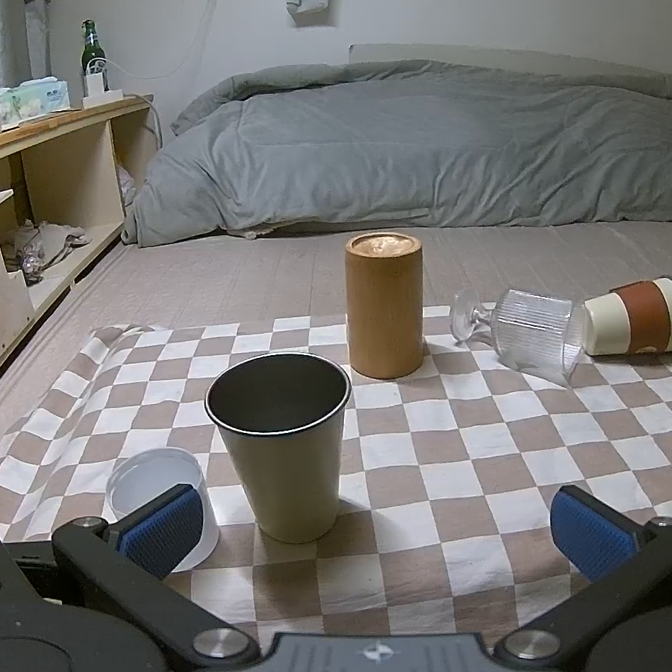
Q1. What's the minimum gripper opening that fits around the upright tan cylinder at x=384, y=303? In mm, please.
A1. Somewhere near 66 mm.

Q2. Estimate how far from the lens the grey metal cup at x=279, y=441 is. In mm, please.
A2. The grey metal cup at x=279, y=441 sits about 263 mm away.

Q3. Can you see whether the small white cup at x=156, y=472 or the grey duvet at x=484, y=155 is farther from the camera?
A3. The grey duvet, I'd say.

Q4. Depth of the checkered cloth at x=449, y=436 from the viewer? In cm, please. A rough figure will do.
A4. The camera is 41 cm from the checkered cloth at x=449, y=436.

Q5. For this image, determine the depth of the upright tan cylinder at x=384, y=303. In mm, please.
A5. Close to 447 mm.

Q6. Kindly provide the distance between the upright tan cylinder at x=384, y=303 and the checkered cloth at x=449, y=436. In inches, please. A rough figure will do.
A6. Looks like 5 in.

